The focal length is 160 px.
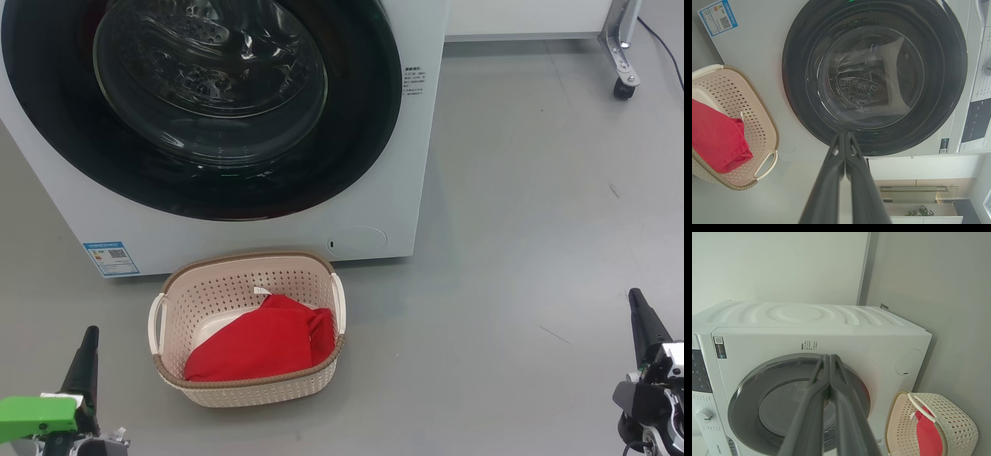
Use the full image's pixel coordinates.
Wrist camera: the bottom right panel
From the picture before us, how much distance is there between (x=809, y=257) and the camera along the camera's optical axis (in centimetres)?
82.3

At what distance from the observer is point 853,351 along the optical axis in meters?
0.41

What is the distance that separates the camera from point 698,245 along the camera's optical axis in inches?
26.13

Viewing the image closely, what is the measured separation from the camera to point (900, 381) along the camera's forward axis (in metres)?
0.51

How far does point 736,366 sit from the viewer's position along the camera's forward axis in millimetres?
350

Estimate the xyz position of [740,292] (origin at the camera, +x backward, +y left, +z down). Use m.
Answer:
(-0.797, 0.526, -0.268)

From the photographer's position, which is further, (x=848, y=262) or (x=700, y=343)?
(x=848, y=262)

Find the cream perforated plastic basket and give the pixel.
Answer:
(947, 424)

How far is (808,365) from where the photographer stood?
1.191 feet

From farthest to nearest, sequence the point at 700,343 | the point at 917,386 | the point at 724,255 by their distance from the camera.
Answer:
1. the point at 724,255
2. the point at 917,386
3. the point at 700,343

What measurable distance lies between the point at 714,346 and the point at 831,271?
72.0 cm

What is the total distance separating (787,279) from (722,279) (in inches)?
12.68

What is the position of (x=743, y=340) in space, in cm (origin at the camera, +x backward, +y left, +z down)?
(-33.1, 21.1, -0.7)

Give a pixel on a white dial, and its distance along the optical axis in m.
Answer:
(704, 416), 0.392 m

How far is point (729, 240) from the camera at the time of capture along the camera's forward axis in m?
0.69

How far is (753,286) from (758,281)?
39 mm

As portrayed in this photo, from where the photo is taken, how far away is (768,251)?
0.76 meters

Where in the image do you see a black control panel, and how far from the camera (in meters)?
(692, 370), 0.340 meters

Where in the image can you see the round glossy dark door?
(761, 405)

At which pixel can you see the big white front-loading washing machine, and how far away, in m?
(844, 338), 0.385 m

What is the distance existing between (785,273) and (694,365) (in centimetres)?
64.5

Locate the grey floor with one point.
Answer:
(960, 308)

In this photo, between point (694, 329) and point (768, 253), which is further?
point (768, 253)
